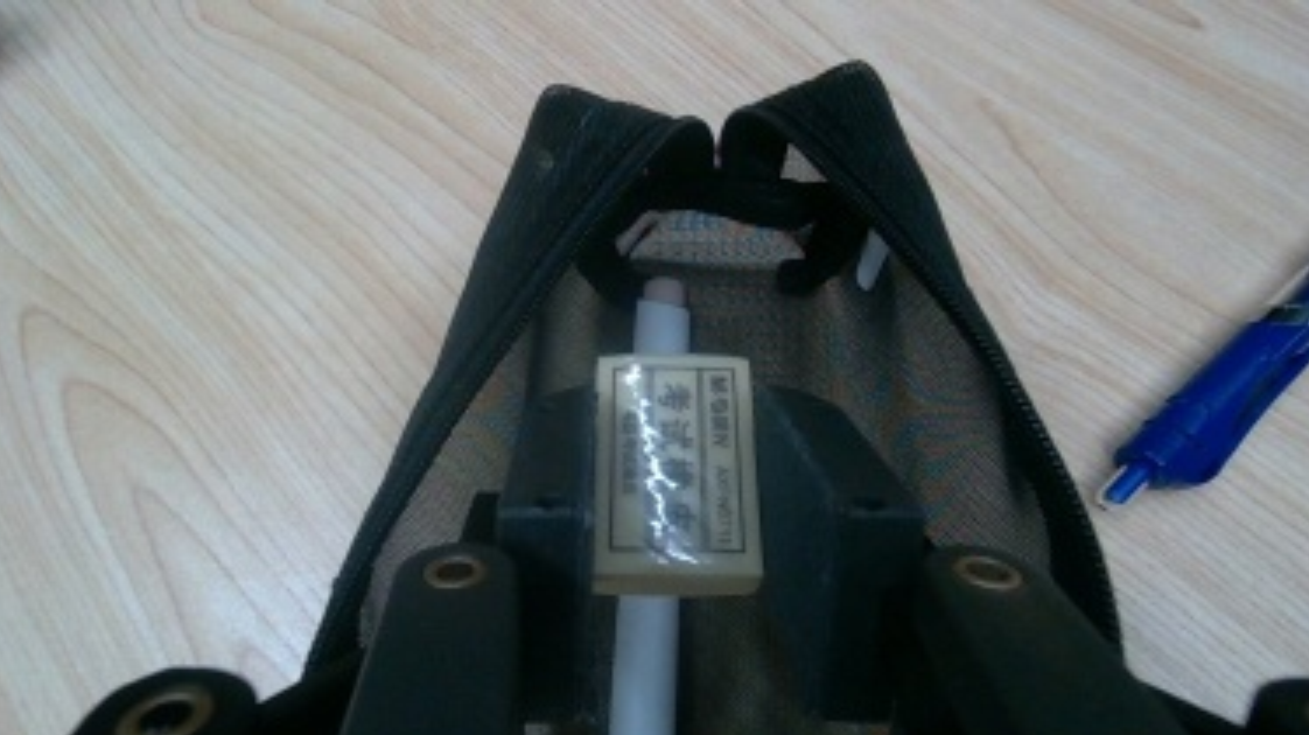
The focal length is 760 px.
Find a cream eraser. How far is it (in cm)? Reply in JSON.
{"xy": [677, 474], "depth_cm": 10.5}
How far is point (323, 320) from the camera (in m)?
0.195
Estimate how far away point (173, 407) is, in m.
0.191
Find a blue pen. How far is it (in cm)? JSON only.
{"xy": [1233, 397], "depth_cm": 15.7}
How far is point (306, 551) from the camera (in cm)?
17.4
